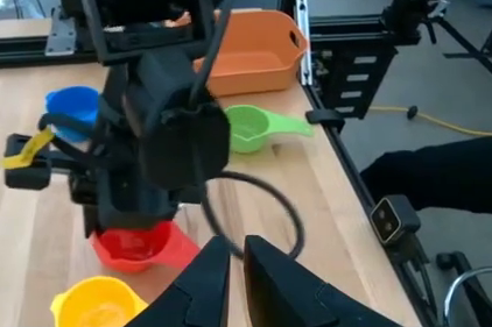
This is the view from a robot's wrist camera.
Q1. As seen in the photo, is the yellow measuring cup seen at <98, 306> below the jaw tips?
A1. yes

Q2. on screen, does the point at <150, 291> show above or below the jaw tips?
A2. below

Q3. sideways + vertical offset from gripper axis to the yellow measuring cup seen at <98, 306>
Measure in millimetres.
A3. left by 117mm, down by 187mm

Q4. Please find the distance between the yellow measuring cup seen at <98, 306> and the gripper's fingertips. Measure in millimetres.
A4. 311mm

